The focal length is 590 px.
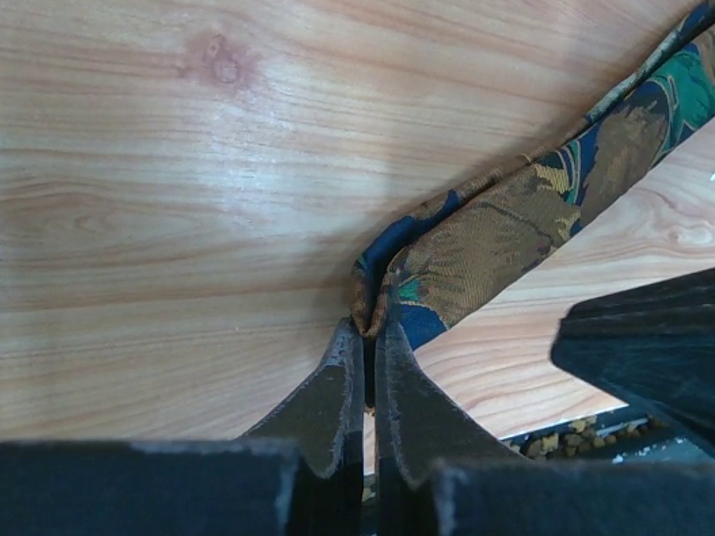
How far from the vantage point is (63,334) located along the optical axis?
0.127m

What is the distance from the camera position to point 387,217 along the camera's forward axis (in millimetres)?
158

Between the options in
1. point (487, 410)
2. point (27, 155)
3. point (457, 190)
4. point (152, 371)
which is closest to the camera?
point (27, 155)

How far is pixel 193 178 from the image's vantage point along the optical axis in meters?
0.130

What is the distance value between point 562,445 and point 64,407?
0.190m

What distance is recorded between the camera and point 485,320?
7.44 inches

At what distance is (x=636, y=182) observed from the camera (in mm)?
187

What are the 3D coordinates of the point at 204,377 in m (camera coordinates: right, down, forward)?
(-0.038, 0.027, 0.146)

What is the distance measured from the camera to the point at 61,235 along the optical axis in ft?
0.397

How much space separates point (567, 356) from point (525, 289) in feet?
0.227

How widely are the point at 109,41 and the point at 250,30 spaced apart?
29 mm

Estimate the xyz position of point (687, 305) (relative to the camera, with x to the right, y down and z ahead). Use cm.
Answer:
(6.6, 0.8, 11.4)

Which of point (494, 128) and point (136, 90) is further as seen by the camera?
point (494, 128)

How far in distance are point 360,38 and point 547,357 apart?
131 mm

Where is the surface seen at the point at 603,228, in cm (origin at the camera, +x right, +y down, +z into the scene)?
(8.7, -1.4, 20.4)

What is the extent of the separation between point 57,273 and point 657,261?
0.682 feet

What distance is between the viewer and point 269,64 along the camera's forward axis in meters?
0.131

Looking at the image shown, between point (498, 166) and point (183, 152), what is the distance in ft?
0.296

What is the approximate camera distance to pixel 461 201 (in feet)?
0.542

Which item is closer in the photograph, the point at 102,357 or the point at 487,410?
the point at 102,357

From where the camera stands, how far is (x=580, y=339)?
0.124 m

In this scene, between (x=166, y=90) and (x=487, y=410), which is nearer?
(x=166, y=90)

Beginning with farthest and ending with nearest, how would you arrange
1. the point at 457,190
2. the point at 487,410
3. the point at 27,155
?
the point at 487,410, the point at 457,190, the point at 27,155
